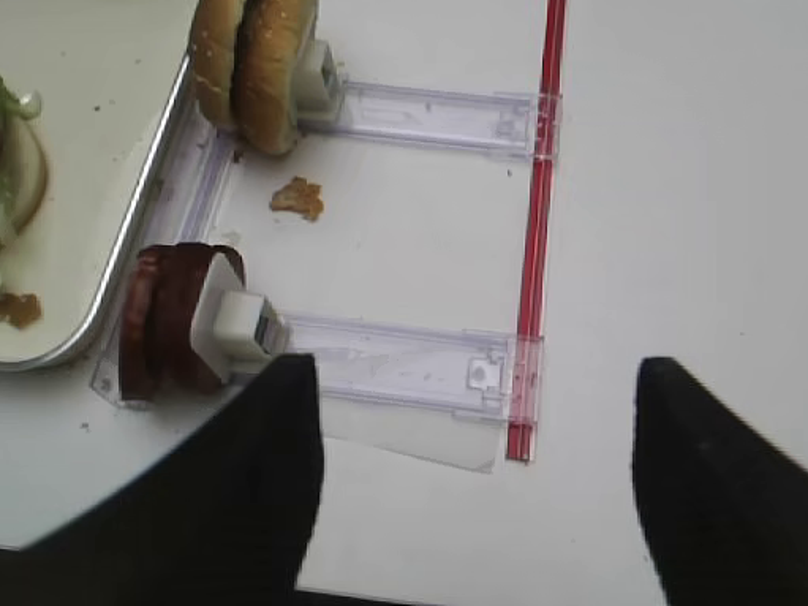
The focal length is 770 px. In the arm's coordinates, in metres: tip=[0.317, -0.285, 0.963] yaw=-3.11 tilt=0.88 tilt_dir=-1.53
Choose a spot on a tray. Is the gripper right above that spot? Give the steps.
Tray: at (97, 43)
Where the gripper would land: (476, 545)
Offset right in the picture ≈ -0.208 m
Offset up in the picture ≈ 0.249 m
Picture right, in the arm's axes = (cos(yaw), sin(yaw)) = (cos(-3.11), sin(-3.11)) = (-1.000, -0.032)
Picture up, in the arm's axes = (-sin(yaw), cos(yaw)) = (0.032, -1.000)
Move = offset right × picture right + offset up × picture up = -0.208 × (-1.000, -0.032) + 0.249 × (0.032, -1.000) = (0.216, -0.242) m
New position = tip + move = (0.317, -0.285) + (0.216, -0.242) = (0.533, -0.527) m
Distance to move = √(0.216² + (-0.242)²) = 0.324 m
Lined up (within 0.02 m)? 0.324 ≥ 0.02, so no
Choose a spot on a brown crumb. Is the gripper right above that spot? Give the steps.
Brown crumb: at (301, 195)
Where the gripper would land: (476, 545)
Offset right in the picture ≈ -0.088 m
Offset up in the picture ≈ 0.157 m
Picture right, in the arm's axes = (cos(yaw), sin(yaw)) = (cos(-3.11), sin(-3.11)) = (-1.000, -0.032)
Picture up, in the arm's axes = (-sin(yaw), cos(yaw)) = (0.032, -1.000)
Move = offset right × picture right + offset up × picture up = -0.088 × (-1.000, -0.032) + 0.157 × (0.032, -1.000) = (0.093, -0.154) m
New position = tip + move = (0.317, -0.285) + (0.093, -0.154) = (0.410, -0.439) m
Distance to move = √(0.093² + (-0.154)²) = 0.180 m
Lined up (within 0.02 m)? 0.180 ≥ 0.02, so no
